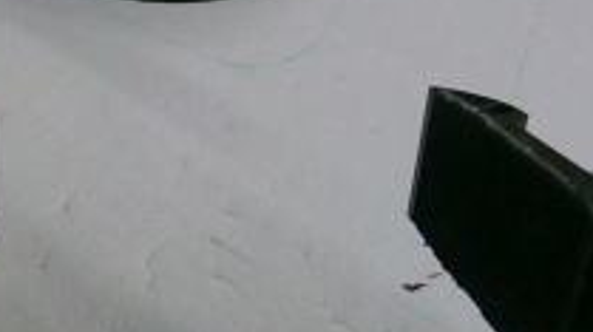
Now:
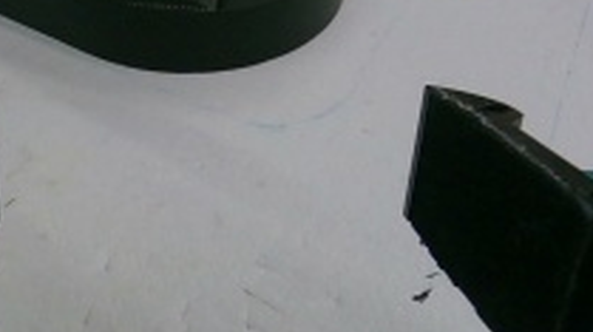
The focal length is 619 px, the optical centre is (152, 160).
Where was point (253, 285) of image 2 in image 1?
[221, 233]
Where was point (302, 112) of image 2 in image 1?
[272, 53]
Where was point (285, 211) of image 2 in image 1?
[254, 157]
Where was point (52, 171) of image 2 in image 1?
[5, 100]
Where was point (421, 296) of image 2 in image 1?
[386, 252]
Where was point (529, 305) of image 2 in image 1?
on the gripper
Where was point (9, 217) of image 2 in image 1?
out of view
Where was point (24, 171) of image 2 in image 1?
out of view
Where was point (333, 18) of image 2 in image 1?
out of view
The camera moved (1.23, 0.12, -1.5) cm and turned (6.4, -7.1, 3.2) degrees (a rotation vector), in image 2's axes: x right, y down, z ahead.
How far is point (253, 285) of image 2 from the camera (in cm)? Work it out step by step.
Match in image 1: (221, 233)
Lens distortion: small
With the camera's turn undone = (221, 233) rotated by (-6.4, 7.1, -3.2) degrees = (309, 301)
Parallax in x = 309 − 253 = 56 px
Pixels from centre = 309 − 152 = 157 px
Depth = (focal length × move right − pixels from centre × move ahead) ÷ parallax = (619 × 1.23 − 157 × (-1.5)) ÷ 56 = (761.37 − (-235.5)) ÷ 56 = 996.87 ÷ 56 = 17.8 cm
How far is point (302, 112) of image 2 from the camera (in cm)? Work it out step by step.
Match in image 1: (272, 53)
Lens distortion: small
With the camera's turn undone = (272, 53) rotated by (-6.4, 7.1, -3.2) degrees = (347, 112)
Parallax in x = 347 − 302 = 45 px
Pixels from centre = 347 − 152 = 195 px
Depth = (focal length × move right − pixels from centre × move ahead) ÷ parallax = (619 × 1.23 − 195 × (-1.5)) ÷ 45 = (761.37 − (-292.5)) ÷ 45 = 1053.87 ÷ 45 = 23.4 cm
